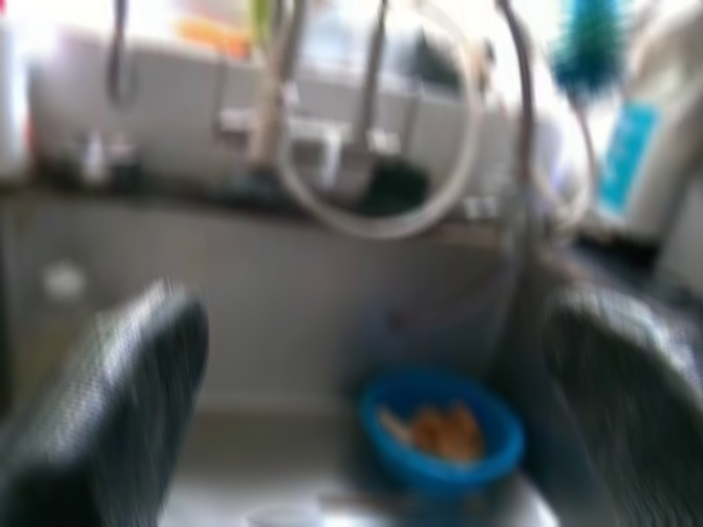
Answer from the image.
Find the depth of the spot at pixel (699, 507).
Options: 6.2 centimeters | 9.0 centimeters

6.2 centimeters

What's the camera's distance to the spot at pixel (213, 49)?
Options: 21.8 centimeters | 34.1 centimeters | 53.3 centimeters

53.3 centimeters

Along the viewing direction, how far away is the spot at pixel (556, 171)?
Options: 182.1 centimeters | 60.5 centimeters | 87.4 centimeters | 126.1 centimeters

60.5 centimeters

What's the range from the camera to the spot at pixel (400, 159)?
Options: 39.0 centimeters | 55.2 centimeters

55.2 centimeters

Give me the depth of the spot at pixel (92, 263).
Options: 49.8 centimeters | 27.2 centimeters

49.8 centimeters

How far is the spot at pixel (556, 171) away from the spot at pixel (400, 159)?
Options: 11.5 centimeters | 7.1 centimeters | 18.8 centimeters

18.8 centimeters

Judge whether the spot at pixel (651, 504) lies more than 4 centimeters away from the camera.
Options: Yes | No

Yes

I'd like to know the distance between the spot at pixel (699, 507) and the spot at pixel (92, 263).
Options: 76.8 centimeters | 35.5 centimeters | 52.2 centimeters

52.2 centimeters

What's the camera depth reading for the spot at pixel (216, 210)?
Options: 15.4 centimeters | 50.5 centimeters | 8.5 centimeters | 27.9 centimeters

50.5 centimeters

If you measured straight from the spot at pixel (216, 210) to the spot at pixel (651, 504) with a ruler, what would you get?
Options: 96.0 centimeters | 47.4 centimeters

47.4 centimeters

